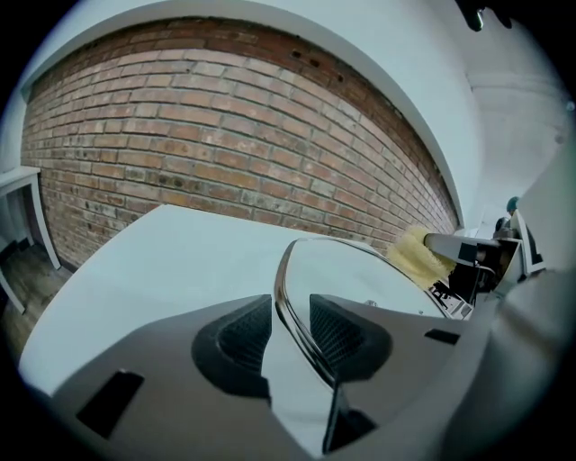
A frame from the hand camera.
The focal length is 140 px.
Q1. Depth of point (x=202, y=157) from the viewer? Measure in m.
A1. Measured from the camera, point (x=202, y=157) is 0.371 m away.

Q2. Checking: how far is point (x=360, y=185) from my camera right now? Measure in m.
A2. From where the picture was taken, point (x=360, y=185) is about 0.578 m away.

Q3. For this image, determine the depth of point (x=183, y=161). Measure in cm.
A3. Point (x=183, y=161) lies at roughly 35.6 cm from the camera.

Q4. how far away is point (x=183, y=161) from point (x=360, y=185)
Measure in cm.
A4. The distance from point (x=360, y=185) to point (x=183, y=161) is 71.9 cm.

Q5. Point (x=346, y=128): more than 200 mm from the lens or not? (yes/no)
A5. Yes.

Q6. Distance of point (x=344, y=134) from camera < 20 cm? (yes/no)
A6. No.

